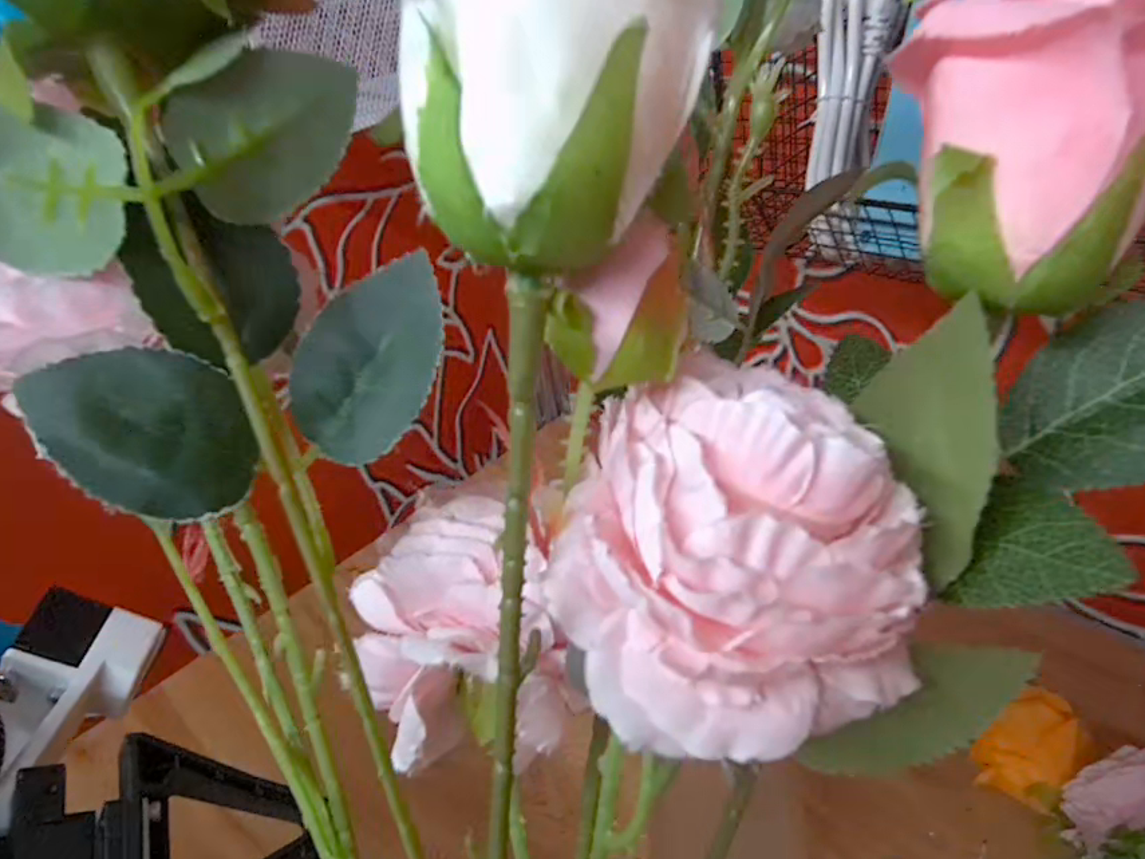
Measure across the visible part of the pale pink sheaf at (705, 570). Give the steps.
Actual span ≈ 6.8 cm
Edges: (568, 637), (896, 479)
Apparent span = sqrt((896 - 568)^2 + (637 - 479)^2) = 364 px
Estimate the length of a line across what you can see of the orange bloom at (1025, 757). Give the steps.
Actual span ≈ 6.0 cm
Edges: (1003, 792), (1064, 699)
Apparent span = sqrt((1064 - 1003)^2 + (792 - 699)^2) = 111 px
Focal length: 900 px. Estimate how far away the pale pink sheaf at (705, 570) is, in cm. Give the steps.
Depth = focal length * actual span / apparent span = 900 * 6.8 / 364 = 16.8 cm
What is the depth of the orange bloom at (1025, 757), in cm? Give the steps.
Depth = focal length * actual span / apparent span = 900 * 6.0 / 111 = 48.6 cm
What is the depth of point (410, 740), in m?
0.21
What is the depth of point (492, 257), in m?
0.13
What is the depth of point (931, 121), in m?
0.17
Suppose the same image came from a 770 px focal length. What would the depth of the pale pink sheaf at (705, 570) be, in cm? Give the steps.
Depth = focal length * actual span / apparent span = 770 * 6.8 / 364 = 14.4 cm
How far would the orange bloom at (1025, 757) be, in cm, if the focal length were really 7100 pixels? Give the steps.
Depth = focal length * actual span / apparent span = 7100 * 6.0 / 111 = 383.8 cm
